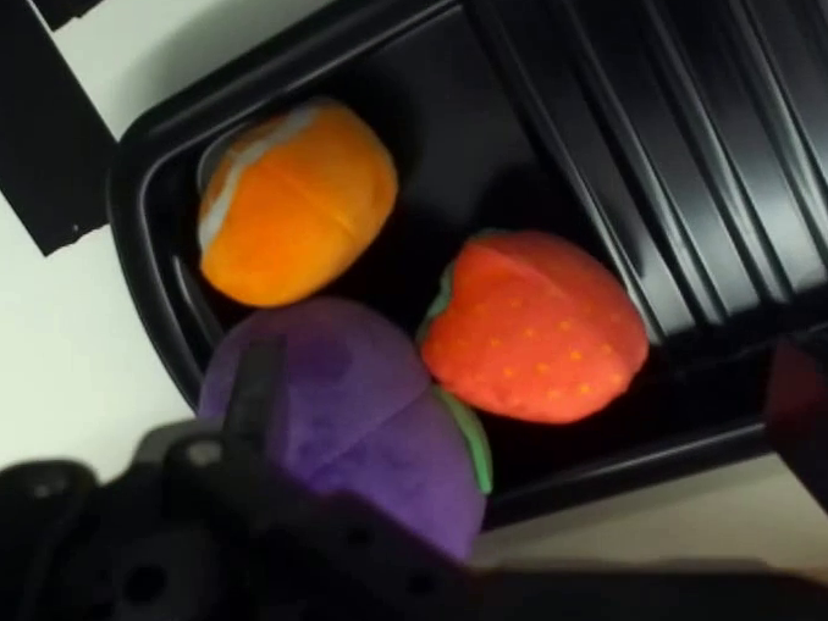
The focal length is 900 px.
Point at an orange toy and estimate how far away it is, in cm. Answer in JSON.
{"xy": [534, 338], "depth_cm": 22.0}
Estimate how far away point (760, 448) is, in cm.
23.5
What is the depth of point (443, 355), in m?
0.229
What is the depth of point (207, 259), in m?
0.231
